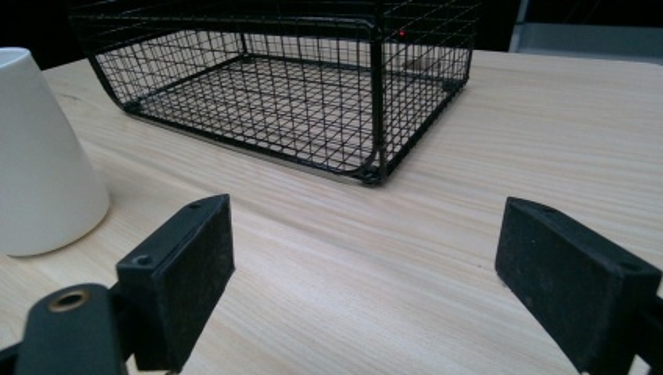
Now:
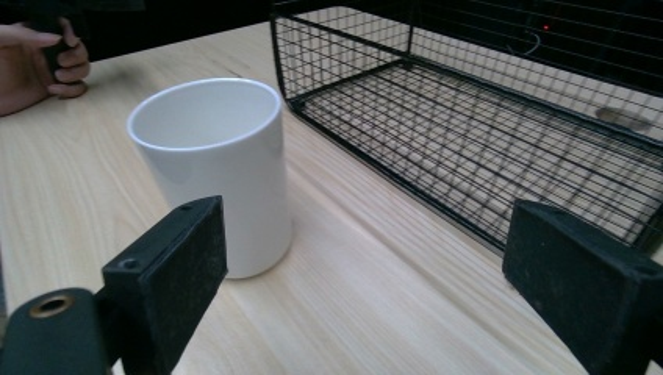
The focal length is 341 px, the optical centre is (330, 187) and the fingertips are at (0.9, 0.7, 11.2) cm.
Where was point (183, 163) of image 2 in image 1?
out of view
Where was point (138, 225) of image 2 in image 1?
out of view
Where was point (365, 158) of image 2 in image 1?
[197, 132]
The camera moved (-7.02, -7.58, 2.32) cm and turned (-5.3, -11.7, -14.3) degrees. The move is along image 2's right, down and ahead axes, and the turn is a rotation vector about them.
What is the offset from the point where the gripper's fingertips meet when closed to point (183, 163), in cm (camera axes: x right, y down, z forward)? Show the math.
Same point in image 1: out of view, so can't triangulate
Estimated depth ≈ 14.5 cm
Right of the camera = (x - centre x) * depth / focal length = (183 - 330) * 14.5 / 341 = -6.3 cm
Down from the camera = (y - centre y) * depth / focal length = (163 - 187) * 14.5 / 341 = -1.0 cm
Offset = (right, down, depth) - fingertips = (-6.3, -1.0, 14.5) - (0.9, 0.7, 11.2) = (-7.2, -1.7, 3.3) cm
Is that point where the fingertips would close? no
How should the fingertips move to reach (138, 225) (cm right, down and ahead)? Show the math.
Same point in image 1: out of view, so can't triangulate
Estimated depth ≈ 24.7 cm
Right of the camera ≈ -14.1 cm
Down from the camera ≈ 2.8 cm
Offset = (right, down, depth) - fingertips = (-14.1, 2.8, 24.7) - (0.9, 0.7, 11.2) = (-15.0, 2.1, 13.5) cm
Is that point where the fingertips would close? no
